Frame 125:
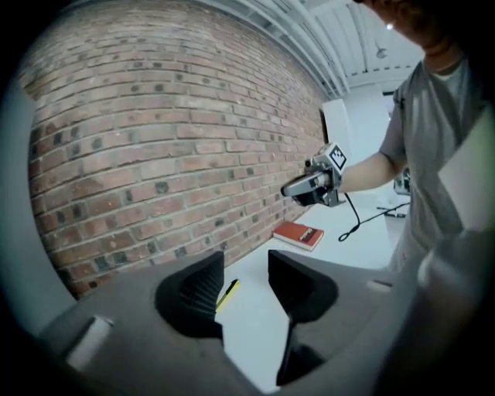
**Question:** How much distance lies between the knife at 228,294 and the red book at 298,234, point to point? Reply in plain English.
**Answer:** The actual distance between the knife at 228,294 and the red book at 298,234 is close to 0.456 metres.

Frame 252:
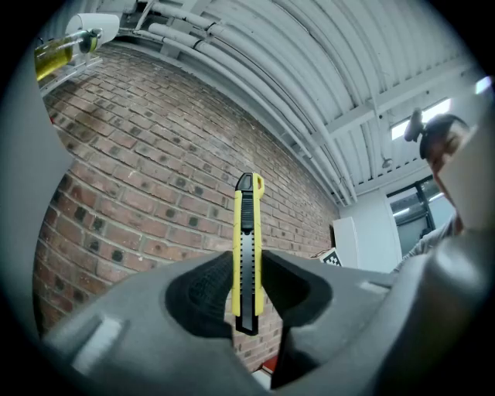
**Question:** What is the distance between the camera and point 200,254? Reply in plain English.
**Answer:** Along the camera's viewing axis, point 200,254 is 0.367 metres out.

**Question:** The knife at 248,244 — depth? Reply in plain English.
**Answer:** The depth of the knife at 248,244 is 0.117 metres.

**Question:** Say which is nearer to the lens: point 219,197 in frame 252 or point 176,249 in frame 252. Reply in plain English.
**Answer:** Comparing point 219,197 in frame 252 with point 176,249 in frame 252, the nearer to the camera is point 176,249 in frame 252.

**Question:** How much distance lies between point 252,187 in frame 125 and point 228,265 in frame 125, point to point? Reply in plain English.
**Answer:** As the crow flies, point 252,187 in frame 125 to point 228,265 in frame 125 is 0.390 metres.

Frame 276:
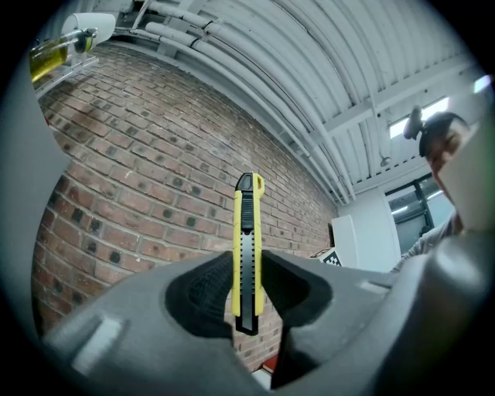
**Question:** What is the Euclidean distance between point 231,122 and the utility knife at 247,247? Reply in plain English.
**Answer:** The distance of point 231,122 from the utility knife at 247,247 is about 0.837 metres.

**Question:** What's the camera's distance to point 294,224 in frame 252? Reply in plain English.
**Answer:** The camera's distance to point 294,224 in frame 252 comes out to 0.816 metres.

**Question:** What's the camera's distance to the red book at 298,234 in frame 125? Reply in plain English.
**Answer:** As far as I can tell, the red book at 298,234 in frame 125 is 0.595 metres from the camera.

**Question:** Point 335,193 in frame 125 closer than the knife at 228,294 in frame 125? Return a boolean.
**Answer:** True

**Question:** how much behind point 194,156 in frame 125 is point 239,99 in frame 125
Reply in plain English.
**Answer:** The additional distance from the camera to point 239,99 in frame 125, beyond point 194,156 in frame 125, is 0.084 metres.

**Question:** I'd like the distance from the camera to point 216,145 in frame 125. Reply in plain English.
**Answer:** Along the camera's viewing axis, point 216,145 in frame 125 is 0.419 metres out.

